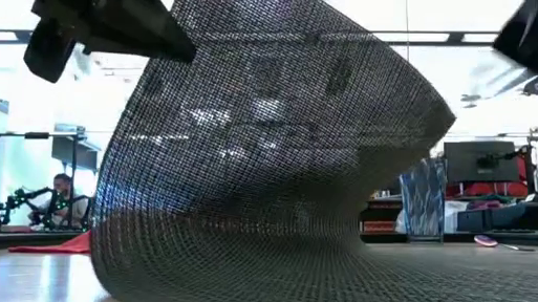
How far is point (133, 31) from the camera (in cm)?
24.4
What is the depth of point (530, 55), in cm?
32.5
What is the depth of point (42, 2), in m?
0.222
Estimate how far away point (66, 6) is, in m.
0.249
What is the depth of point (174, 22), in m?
0.267
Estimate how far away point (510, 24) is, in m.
0.312
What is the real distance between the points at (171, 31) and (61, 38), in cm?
9.4
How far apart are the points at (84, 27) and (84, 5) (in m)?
0.015
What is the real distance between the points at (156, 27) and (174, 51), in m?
0.026
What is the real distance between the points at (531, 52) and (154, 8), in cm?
34.0
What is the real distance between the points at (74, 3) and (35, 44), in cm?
5.3
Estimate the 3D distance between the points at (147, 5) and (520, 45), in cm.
33.9
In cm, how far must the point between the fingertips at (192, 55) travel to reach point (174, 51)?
1.9
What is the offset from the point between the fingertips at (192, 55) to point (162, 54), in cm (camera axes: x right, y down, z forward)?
-2.0, 0.5, -1.6
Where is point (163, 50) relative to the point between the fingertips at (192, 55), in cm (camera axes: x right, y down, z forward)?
-1.9, 0.4, -1.8
